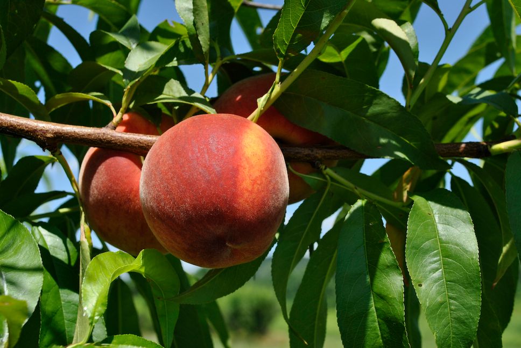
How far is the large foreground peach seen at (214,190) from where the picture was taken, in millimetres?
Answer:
About 365 millimetres.
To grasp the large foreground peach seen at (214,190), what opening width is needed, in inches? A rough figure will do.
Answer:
About 3 inches.
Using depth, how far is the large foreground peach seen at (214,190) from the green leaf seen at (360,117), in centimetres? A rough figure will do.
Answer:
About 11 centimetres.
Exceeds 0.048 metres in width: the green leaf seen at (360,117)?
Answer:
No.
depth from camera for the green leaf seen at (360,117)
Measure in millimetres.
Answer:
About 438 millimetres.
